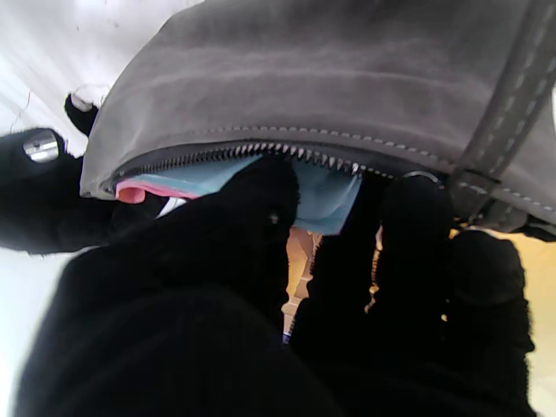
Which has the lower depth value, pixel (202, 242) or pixel (362, 155)?
=> Pixel (202, 242).
Give the depth of pixel (385, 156) relative to the camera.
=> 10.5 cm.
Tell me how far into the scene pixel (503, 258) sits, measured from the camera.
=> 8.5 cm.
